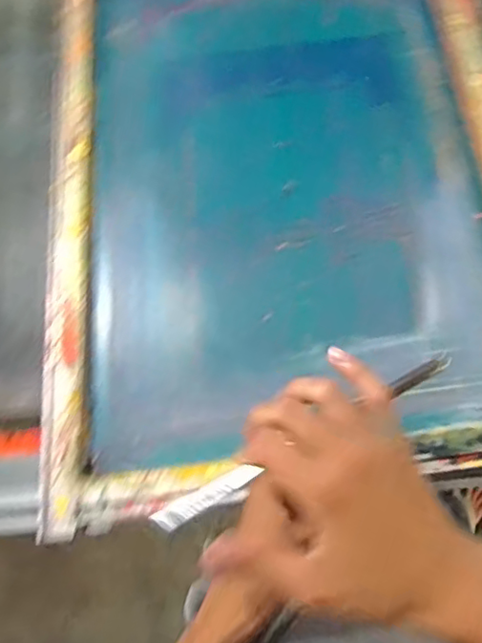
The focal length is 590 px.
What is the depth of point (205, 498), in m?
0.34
